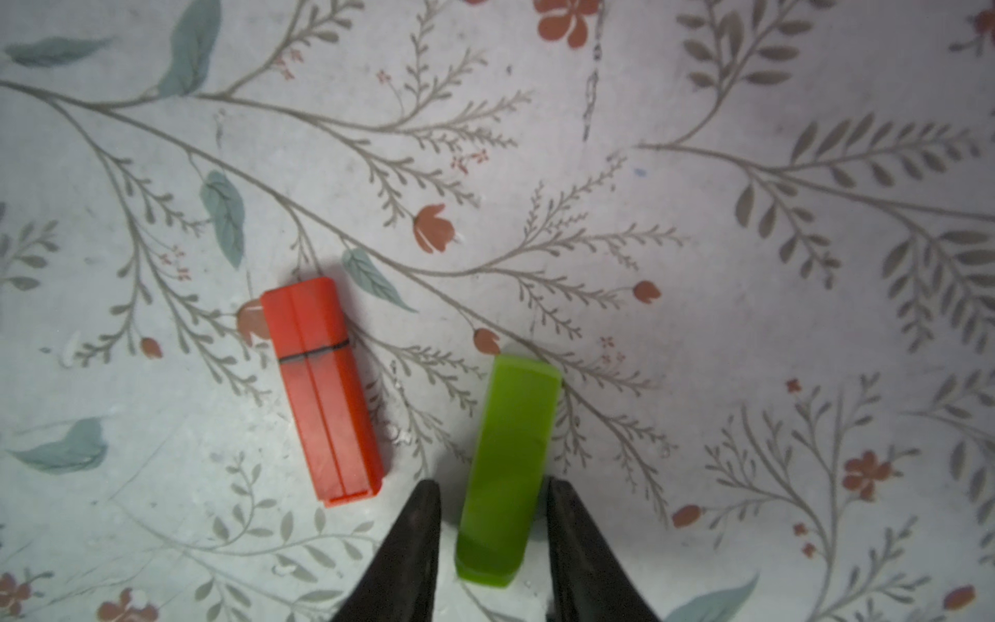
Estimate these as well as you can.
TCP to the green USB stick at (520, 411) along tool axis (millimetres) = 6
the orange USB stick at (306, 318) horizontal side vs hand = left
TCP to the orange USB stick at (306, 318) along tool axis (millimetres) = 14
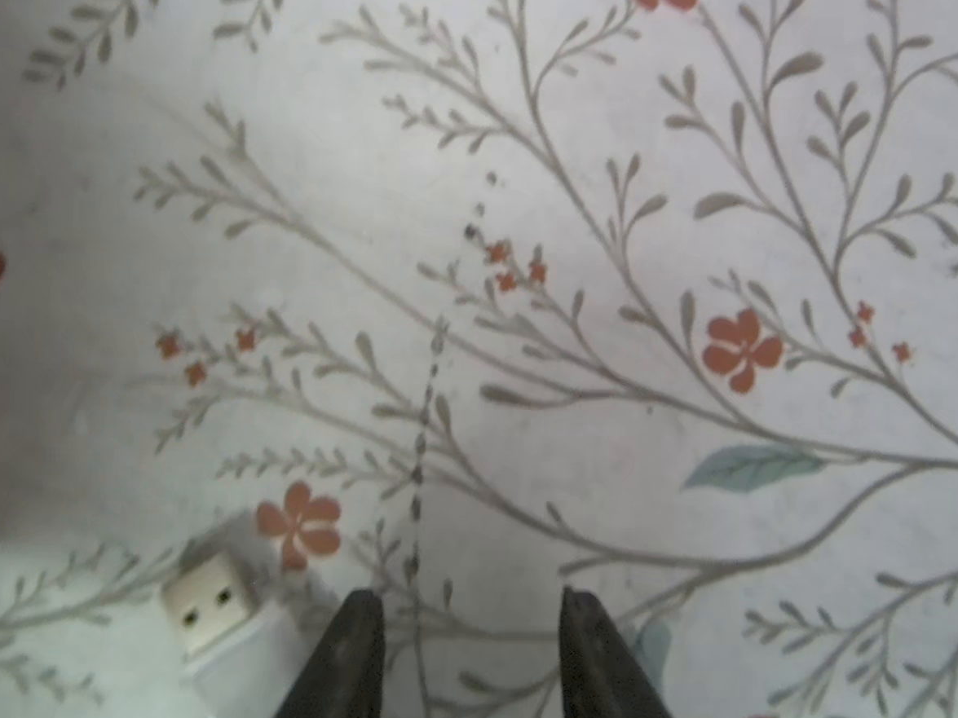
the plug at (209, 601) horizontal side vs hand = left
